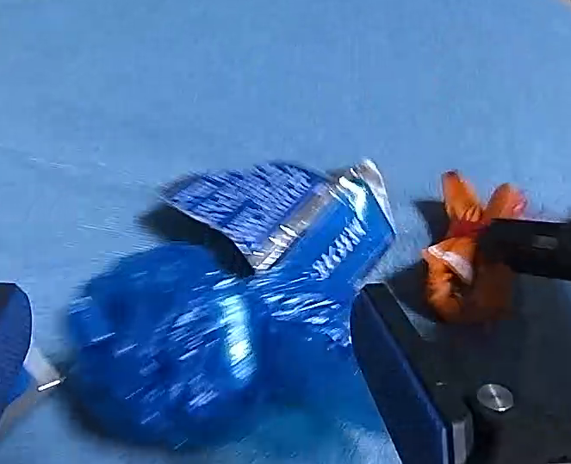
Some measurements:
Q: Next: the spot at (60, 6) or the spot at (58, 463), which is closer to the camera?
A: The spot at (58, 463).
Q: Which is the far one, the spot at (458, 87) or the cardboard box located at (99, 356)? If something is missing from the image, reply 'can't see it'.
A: can't see it
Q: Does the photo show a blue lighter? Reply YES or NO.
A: NO.
